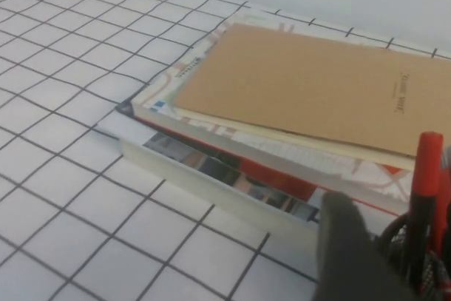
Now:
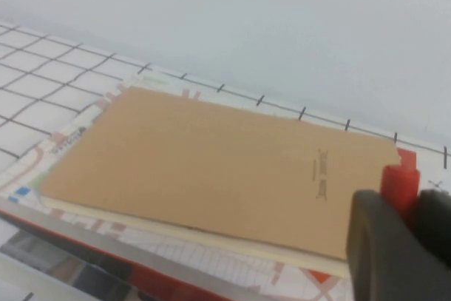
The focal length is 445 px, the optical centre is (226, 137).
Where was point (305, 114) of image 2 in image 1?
[393, 44]
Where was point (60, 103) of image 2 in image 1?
[174, 39]
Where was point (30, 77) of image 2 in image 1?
[147, 17]
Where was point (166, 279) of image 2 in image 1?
[268, 169]
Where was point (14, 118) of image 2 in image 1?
[138, 52]
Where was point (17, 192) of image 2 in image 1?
[155, 104]
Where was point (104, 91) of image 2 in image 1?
[209, 28]
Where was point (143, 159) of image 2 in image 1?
[247, 80]
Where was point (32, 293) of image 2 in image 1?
[165, 179]
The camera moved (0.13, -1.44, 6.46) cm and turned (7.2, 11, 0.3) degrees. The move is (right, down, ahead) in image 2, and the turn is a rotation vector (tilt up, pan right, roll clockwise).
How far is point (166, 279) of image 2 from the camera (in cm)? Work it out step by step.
Match in image 1: (268, 169)
Lens distortion: small
Corrected for the turn = (268, 169) rotated by (-7.2, -11, -0.3) degrees = (182, 226)
Shift in y = 226 - 279 = -53 px
Pixels from centre = 226 - 137 = 89 px
Depth = (focal length × move down - pixels from centre × move ahead) / shift = (445 × (-1.44) - 89 × 6.46) / (-53) = (-640.8 - 574.94) / (-53) = -1215.74 / (-53) = 22.9 cm
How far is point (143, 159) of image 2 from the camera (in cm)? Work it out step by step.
Match in image 1: (247, 80)
Lens distortion: small
Corrected for the turn = (247, 80) rotated by (-7.2, -11, -0.3) degrees = (161, 136)
Shift in y = 136 - 159 = -23 px
Pixels from centre = 136 - 137 = -1 px
Depth = (focal length × move down - pixels from centre × move ahead) / shift = (445 × (-1.44) - (-1) × 6.46) / (-23) = (-640.8 - (-6.46)) / (-23) = -634.34 / (-23) = 27.6 cm
